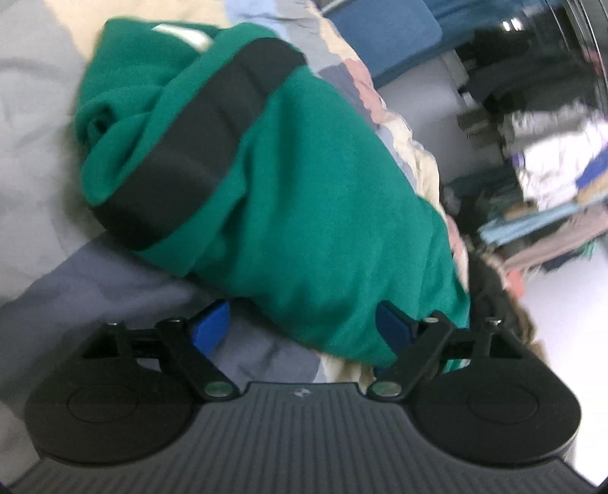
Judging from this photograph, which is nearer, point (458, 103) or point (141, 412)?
point (141, 412)

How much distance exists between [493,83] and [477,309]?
1123 mm

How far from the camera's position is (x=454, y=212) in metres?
2.227

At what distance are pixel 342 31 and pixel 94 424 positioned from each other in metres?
1.491

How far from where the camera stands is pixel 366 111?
21.49 inches

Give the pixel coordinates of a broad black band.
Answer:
(198, 144)

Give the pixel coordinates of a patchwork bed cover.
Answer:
(114,274)

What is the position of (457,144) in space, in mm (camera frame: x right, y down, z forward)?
(1407, -874, 2280)

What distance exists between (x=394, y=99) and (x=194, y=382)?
2.678m

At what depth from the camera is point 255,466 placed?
0.127ft

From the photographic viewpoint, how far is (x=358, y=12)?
3.348 ft

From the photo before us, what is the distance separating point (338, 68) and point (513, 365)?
0.564 metres

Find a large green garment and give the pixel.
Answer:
(304, 198)

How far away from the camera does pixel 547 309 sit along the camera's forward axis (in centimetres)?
186.2

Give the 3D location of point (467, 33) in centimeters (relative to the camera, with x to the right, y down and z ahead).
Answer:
(126.1, -159.9, 151.9)

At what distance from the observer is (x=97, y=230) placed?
12.3 centimetres

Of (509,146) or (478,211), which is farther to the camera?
(478,211)

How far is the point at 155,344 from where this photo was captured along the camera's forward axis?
83 mm

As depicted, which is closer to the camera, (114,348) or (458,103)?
(114,348)

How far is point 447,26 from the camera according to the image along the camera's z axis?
1550 mm
